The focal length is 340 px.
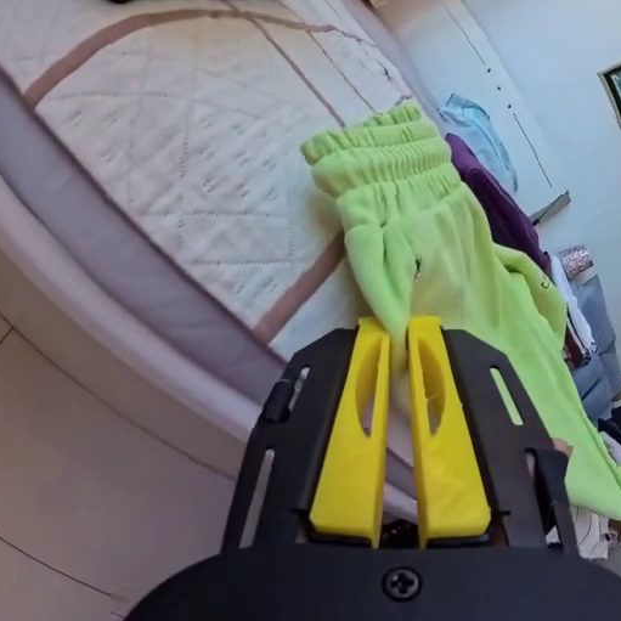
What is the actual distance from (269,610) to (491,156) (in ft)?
7.658

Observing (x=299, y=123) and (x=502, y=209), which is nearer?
(x=299, y=123)

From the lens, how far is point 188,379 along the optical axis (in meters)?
0.240

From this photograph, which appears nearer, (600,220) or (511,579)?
(511,579)

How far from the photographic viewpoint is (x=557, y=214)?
233.2 centimetres

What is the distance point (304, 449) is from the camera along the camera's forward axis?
0.250ft

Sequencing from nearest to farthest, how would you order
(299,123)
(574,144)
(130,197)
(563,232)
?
(130,197)
(299,123)
(574,144)
(563,232)

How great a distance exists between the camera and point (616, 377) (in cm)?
292.2

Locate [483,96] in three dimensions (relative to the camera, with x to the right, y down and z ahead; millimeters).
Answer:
(1145, -1559, 1938)

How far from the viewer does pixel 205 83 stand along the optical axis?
18.6 centimetres

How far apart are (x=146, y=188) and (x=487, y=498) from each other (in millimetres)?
205

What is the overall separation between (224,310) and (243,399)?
8.2cm

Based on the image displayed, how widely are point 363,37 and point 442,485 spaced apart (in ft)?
3.591

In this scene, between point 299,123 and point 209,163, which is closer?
point 209,163

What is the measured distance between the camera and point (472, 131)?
1.755 metres

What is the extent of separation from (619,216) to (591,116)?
98.1 cm

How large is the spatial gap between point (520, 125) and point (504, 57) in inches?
20.88

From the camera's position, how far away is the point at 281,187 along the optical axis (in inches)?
8.26

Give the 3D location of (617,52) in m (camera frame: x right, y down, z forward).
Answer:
(2.070, -1.964, 1.340)

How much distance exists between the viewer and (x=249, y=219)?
0.199 m

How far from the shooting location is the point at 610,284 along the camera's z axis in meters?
2.514

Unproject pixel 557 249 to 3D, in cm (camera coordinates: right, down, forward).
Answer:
(216.6, -57.5, 247.2)

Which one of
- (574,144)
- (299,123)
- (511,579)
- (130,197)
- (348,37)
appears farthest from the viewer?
(574,144)
